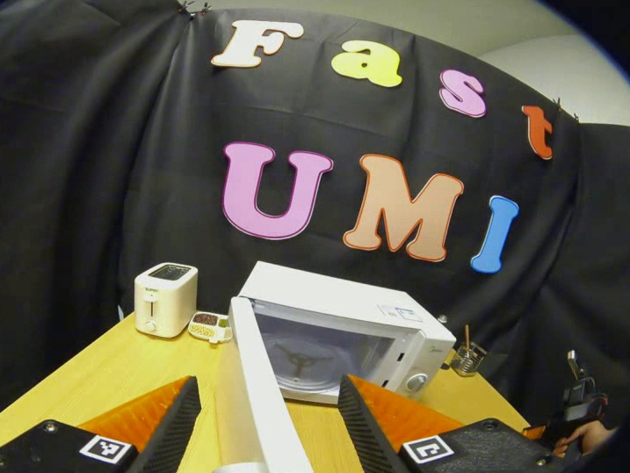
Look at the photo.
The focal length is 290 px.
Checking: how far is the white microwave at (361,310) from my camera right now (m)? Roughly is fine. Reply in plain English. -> The white microwave at (361,310) lies at roughly 0.47m from the camera.
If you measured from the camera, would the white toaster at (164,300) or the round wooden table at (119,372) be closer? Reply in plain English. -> Of the white toaster at (164,300) and the round wooden table at (119,372), the shallower in depth is the round wooden table.
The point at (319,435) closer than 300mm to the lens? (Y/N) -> N
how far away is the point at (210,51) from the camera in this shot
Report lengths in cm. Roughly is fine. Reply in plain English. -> The range from the camera to the point at (210,51) is 71cm.
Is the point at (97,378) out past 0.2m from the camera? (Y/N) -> Y
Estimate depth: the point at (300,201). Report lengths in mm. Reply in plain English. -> From the viewpoint of this photo, the point at (300,201) is 776mm away.
